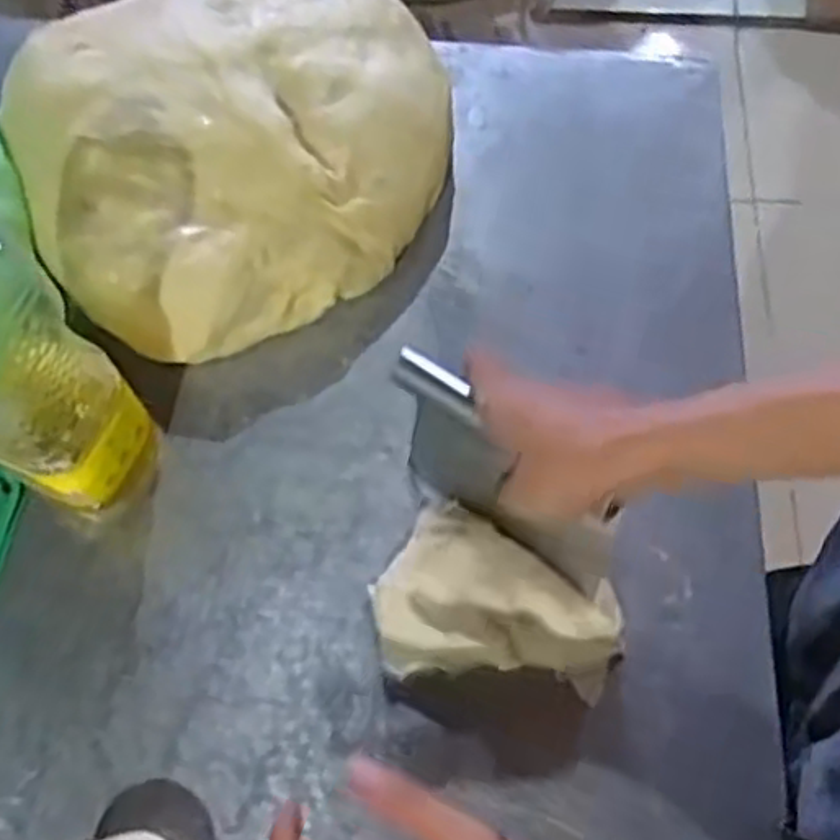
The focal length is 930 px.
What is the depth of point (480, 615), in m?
0.511
